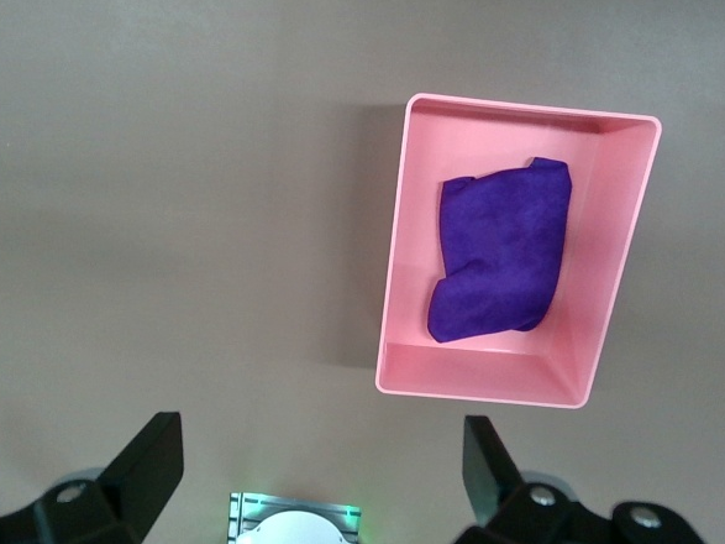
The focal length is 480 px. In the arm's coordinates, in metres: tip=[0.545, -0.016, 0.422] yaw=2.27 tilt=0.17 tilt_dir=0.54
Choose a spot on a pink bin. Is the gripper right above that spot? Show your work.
Pink bin: pixel (493, 380)
Where the gripper would land: (356, 203)
Offset right in the image ≈ 0.162 m
Offset up in the image ≈ -0.203 m
Image right, in the arm's axes = (cos(yaw), sin(yaw)) = (cos(2.27), sin(2.27)) = (-0.644, 0.765)
Image up, in the arm's axes = (-sin(yaw), cos(yaw)) = (-0.765, -0.644)
Move = offset right * image right + offset up * image up = 0.162 * (-0.644, 0.765) + (-0.203) * (-0.765, -0.644) = (0.051, 0.255) m
Target = tip + move = (0.545, -0.016) + (0.051, 0.255) = (0.596, 0.239) m
Length of the move = sqrt(0.051^2 + 0.255^2) = 0.260 m
Lined up (within 0.02 m)? 0.260 >= 0.02, so no
